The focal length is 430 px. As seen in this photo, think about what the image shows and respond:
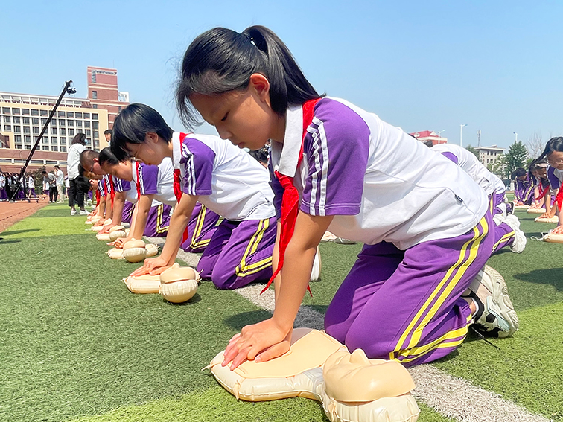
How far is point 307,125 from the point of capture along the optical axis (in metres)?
1.47

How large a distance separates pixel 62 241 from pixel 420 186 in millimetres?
4889

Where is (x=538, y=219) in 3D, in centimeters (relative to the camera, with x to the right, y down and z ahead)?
(495, 17, 823)

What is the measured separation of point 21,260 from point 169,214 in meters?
1.88

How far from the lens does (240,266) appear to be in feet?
9.65

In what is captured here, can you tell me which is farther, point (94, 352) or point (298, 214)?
point (94, 352)

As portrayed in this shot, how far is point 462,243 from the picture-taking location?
1.69 m

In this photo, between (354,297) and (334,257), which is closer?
(354,297)

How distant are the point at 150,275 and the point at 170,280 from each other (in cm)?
39

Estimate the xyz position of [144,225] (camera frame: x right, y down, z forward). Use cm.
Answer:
(-129, 13, 411)

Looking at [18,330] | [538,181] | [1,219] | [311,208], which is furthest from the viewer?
[538,181]

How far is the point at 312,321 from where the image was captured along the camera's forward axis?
7.27 ft

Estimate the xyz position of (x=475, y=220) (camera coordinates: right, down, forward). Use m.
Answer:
(0.78, 0.04, 1.71)

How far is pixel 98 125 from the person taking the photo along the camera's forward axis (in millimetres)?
73623

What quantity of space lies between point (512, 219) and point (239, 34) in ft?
12.8

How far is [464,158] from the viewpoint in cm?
407

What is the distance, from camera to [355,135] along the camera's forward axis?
1424mm

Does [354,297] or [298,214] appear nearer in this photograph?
[298,214]

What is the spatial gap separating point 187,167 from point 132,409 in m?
1.82

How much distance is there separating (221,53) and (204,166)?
61.6 inches

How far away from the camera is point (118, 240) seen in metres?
4.43

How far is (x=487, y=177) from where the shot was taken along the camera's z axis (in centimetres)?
432

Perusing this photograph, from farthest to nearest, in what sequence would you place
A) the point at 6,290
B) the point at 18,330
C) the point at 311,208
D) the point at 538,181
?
1. the point at 538,181
2. the point at 6,290
3. the point at 18,330
4. the point at 311,208
